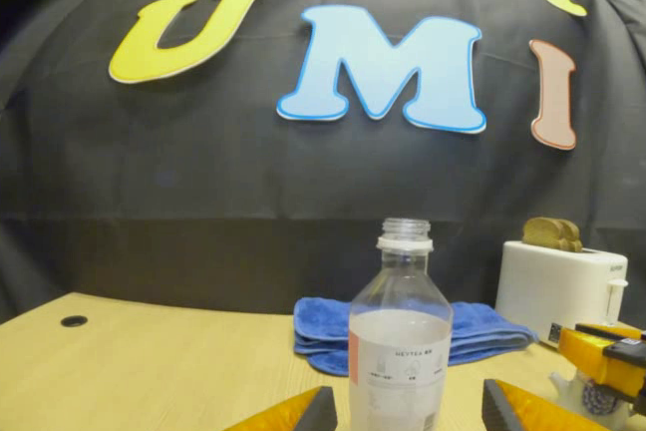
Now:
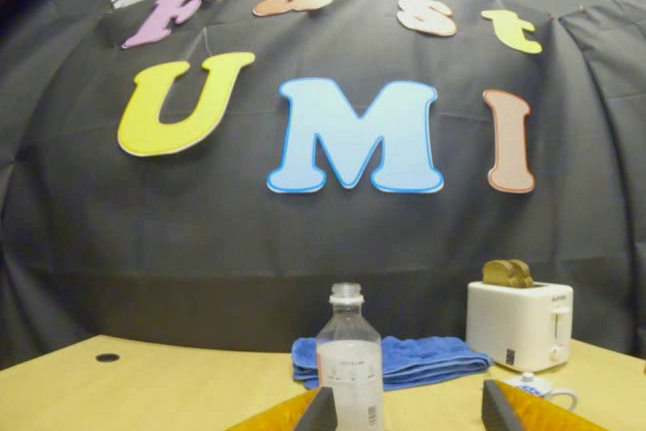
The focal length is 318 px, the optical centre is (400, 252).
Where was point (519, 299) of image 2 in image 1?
[575, 265]
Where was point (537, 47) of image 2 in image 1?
[582, 11]
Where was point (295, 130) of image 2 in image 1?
[316, 54]
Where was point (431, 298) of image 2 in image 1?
[460, 256]
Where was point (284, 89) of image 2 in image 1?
[307, 14]
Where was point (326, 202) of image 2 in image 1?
[347, 133]
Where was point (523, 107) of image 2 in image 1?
[569, 63]
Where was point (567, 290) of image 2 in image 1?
[622, 260]
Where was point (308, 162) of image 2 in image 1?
[329, 87]
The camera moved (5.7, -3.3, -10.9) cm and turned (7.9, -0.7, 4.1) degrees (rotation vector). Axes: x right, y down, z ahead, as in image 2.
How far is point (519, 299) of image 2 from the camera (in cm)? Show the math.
Same point in image 1: (575, 265)
Lens distortion: too large to triangulate
Depth ≈ 51.2 cm
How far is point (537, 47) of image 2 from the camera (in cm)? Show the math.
Same point in image 1: (582, 11)
Lens distortion: too large to triangulate
Depth ≈ 83.5 cm
